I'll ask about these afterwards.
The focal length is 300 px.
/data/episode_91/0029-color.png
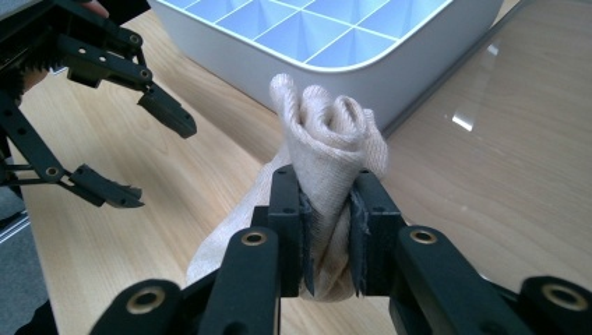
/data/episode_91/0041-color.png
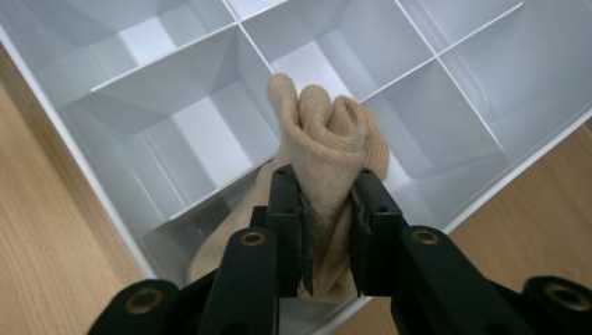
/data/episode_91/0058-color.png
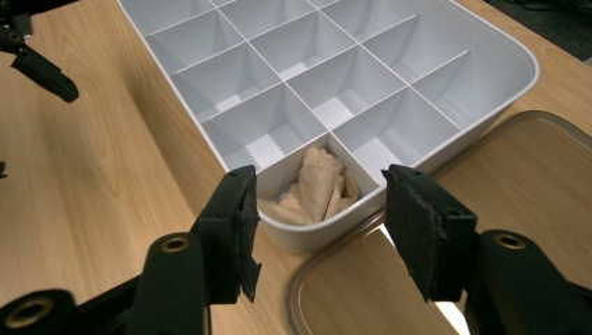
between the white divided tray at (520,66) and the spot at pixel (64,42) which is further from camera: the spot at pixel (64,42)
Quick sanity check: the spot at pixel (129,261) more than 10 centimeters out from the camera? yep
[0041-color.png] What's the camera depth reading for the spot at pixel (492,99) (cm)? 21.5 centimeters
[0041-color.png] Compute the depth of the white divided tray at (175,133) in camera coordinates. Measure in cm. 17.8 centimeters
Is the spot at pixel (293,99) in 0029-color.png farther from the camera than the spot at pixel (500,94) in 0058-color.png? nope
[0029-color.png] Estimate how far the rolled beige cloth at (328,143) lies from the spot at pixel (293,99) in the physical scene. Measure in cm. 1.9 centimeters
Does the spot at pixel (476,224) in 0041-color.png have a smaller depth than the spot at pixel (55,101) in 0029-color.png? yep
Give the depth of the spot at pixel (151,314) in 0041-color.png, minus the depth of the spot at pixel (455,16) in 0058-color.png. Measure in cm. -21.1 centimeters
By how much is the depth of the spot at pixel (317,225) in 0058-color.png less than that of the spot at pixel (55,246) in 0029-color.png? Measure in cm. 7.6 centimeters
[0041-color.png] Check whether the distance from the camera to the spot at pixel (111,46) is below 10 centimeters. nope
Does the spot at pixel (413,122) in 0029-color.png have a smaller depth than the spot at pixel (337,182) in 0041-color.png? nope
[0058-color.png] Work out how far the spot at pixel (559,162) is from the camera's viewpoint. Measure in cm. 26.5 centimeters
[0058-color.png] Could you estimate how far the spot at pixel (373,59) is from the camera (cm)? 26.1 centimeters
